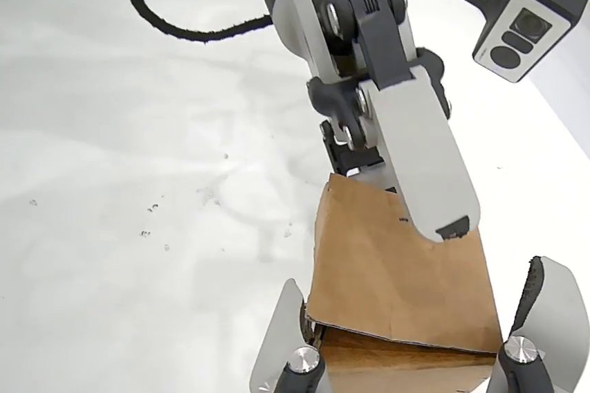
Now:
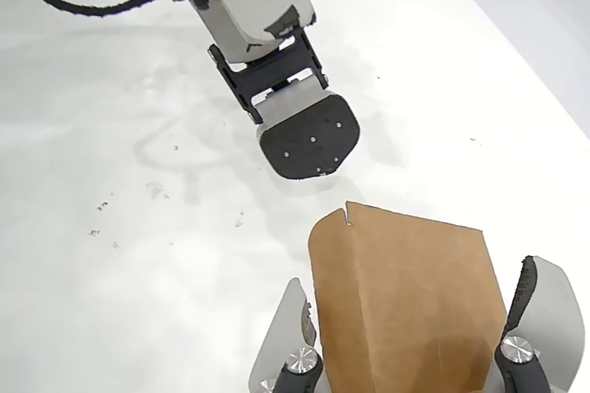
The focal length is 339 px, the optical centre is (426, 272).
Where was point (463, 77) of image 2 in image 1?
[490, 113]
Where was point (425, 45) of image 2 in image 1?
[455, 80]
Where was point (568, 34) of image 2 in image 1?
[564, 67]
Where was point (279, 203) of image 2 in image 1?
hidden
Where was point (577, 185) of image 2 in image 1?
out of view
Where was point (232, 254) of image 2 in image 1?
[285, 268]
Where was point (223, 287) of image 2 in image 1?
[278, 299]
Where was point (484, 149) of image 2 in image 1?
[509, 181]
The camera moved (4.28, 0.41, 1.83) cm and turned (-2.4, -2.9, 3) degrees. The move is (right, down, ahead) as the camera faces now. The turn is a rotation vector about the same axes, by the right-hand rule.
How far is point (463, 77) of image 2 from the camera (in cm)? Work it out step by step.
Same point in image 1: (490, 113)
Lens distortion: small
Without the rotation = (490, 113) rotated by (2.4, 2.9, -3) degrees = (500, 90)
Disparity in x = 500 − 463 = 37 px
Pixels from centre = 500 − 426 = 74 px
Depth = (focal length × move right − pixels from centre × move ahead) ÷ disparity = (339 × 4.28 − 74 × 1.83) ÷ 37 = (1450.92 − 135.42) ÷ 37 = 1315.5 ÷ 37 = 35.6 cm
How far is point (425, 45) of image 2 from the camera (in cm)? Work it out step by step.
Same point in image 1: (455, 80)
Lens distortion: too large to triangulate
Depth by eye ≈ 36.2 cm
